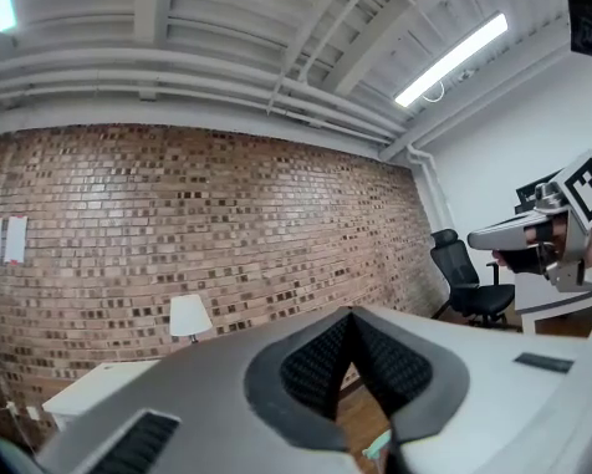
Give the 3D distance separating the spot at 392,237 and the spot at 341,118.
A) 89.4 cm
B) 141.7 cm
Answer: B) 141.7 cm
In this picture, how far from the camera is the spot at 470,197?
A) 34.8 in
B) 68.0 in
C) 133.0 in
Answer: B) 68.0 in
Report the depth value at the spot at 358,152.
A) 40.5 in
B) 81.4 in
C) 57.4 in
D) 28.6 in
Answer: B) 81.4 in
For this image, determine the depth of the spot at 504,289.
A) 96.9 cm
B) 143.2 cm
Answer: A) 96.9 cm
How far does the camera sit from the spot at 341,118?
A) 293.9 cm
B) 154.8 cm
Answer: B) 154.8 cm
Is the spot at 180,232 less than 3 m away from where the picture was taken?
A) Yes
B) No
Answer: A) Yes
